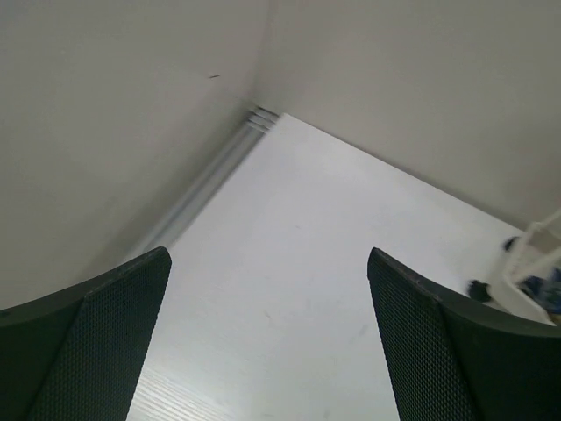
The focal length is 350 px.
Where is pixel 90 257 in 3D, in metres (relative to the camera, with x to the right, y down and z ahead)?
(-0.257, 0.059, 0.463)

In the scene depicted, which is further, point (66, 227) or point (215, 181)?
point (215, 181)

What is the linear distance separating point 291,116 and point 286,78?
0.289ft

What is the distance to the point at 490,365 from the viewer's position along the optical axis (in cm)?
6.0

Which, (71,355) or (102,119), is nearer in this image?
(71,355)

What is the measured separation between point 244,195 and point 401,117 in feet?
1.141

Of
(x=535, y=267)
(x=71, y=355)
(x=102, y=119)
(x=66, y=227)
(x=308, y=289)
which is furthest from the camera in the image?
(x=535, y=267)

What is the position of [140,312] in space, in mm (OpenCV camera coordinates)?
(-49, 34, 119)

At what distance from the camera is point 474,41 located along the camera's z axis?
54.3 centimetres

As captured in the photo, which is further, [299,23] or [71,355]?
[299,23]

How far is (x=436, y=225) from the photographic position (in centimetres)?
68.3

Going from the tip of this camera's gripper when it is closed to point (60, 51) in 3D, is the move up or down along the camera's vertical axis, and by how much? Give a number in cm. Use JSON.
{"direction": "up", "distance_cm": 14.7}

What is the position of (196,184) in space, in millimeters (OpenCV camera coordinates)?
(-154, -54, 633)

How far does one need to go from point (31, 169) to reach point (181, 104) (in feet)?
0.801

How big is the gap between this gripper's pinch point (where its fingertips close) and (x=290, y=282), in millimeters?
394

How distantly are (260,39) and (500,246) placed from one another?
630mm

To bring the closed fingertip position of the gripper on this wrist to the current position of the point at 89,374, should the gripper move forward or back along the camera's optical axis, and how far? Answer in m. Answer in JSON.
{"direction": "back", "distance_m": 0.061}

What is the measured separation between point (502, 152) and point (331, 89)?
0.349m

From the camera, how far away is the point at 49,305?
0.273 feet

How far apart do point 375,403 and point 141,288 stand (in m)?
0.439

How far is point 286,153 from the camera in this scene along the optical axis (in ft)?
2.311

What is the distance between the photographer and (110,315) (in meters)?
0.098

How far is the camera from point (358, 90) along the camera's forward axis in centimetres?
67.8

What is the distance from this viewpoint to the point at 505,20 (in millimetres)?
511

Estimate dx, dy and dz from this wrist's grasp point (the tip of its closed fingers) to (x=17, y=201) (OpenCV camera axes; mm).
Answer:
(-227, -28, 153)

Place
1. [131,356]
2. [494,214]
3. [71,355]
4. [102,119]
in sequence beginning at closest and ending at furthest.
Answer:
[71,355] → [131,356] → [102,119] → [494,214]

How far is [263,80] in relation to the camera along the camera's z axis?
0.742 m
